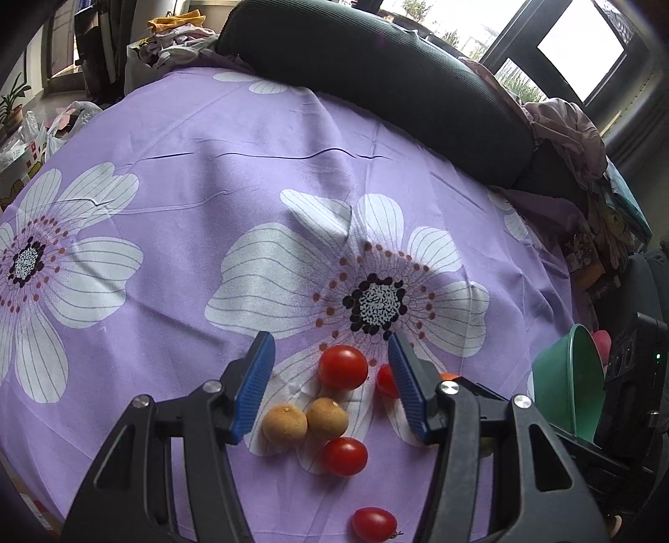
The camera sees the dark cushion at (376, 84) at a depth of 38.3 cm.
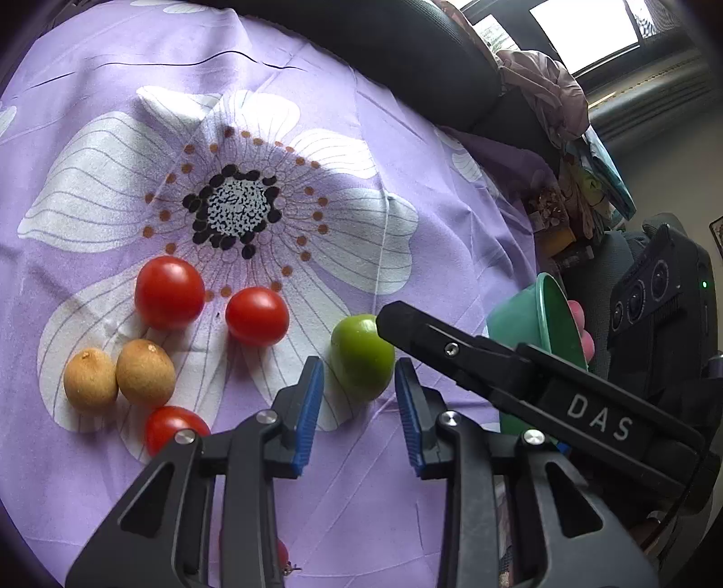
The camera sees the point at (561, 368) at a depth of 5.2 cm.
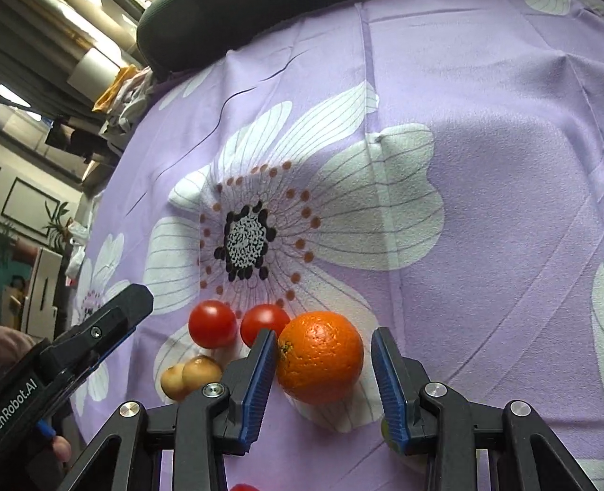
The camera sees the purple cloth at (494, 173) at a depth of 10.9 cm.
